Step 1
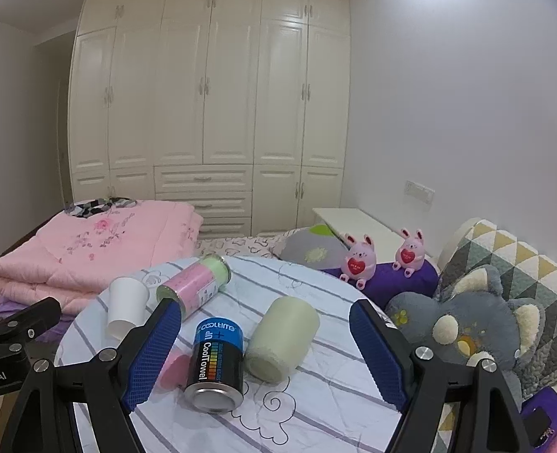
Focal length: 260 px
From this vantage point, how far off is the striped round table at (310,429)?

0.22 meters.

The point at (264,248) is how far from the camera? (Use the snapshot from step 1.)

1.61 meters.

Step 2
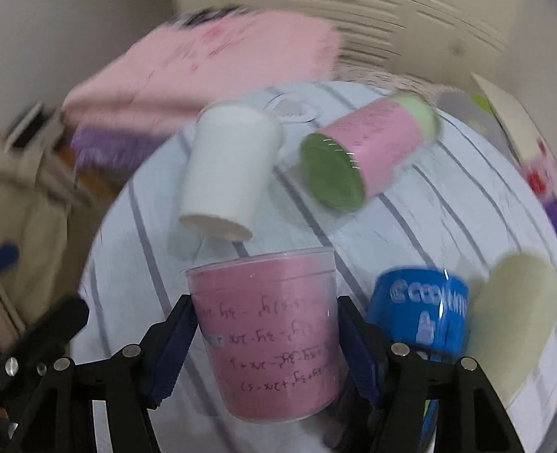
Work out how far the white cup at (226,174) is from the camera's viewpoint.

0.16 meters.

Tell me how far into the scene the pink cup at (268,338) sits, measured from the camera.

0.08 meters.

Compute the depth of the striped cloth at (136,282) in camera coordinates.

0.18 meters.

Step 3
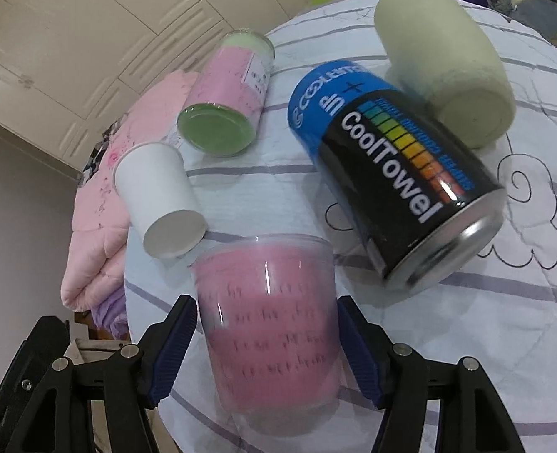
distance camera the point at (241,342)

0.09 meters.

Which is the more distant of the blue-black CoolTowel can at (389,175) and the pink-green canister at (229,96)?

The pink-green canister.

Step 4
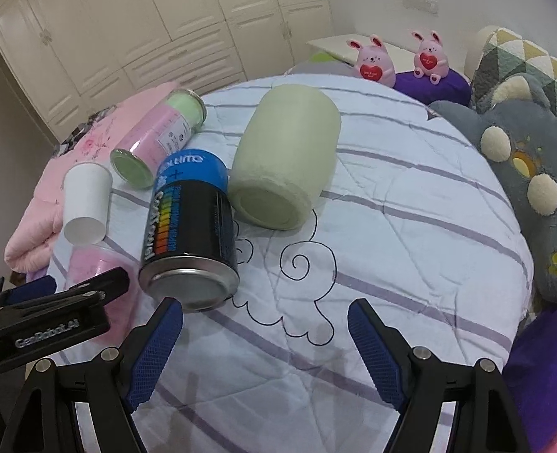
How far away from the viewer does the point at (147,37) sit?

1.21 meters.

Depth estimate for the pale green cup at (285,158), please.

0.16 meters.

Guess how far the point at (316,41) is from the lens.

1.30 meters.

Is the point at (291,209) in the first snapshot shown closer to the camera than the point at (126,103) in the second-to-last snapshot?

No.

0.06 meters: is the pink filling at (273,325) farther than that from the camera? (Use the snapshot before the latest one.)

Yes.

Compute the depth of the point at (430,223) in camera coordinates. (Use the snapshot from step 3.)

0.07 meters.

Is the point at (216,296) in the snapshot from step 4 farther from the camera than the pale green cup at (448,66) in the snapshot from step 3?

Yes.

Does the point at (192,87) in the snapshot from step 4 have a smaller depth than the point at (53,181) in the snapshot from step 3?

Yes.

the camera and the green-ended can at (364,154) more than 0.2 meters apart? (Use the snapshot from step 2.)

No.

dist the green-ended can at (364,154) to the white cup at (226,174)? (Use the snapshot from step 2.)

0.09 meters.

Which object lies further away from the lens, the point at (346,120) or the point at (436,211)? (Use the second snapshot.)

The point at (436,211).

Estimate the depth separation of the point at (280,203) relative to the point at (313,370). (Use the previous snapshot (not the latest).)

0.09 meters.

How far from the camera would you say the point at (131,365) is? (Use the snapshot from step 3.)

0.06 meters.

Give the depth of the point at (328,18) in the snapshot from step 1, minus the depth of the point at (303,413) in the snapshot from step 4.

1.54 meters.

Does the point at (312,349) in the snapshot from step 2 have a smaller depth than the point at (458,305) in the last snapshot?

Yes.

